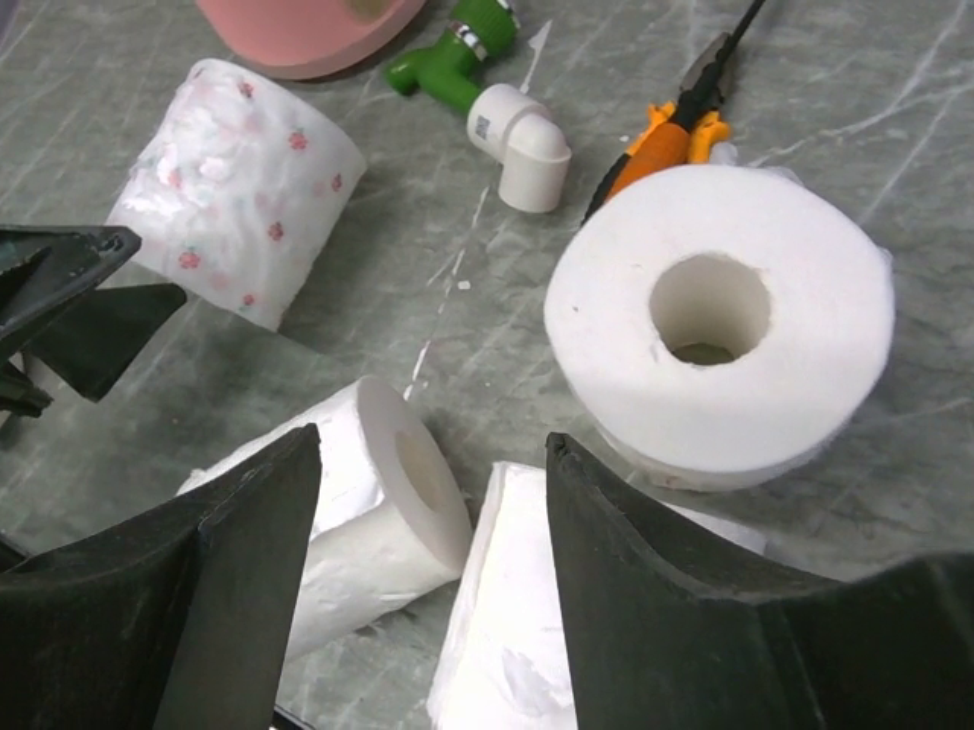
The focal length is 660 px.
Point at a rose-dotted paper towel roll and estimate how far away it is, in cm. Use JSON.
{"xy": [250, 168], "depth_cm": 32.8}
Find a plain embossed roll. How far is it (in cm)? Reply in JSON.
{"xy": [722, 295], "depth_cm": 23.7}
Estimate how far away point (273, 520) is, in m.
0.112
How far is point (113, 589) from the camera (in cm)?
6.3
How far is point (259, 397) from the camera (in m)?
0.411
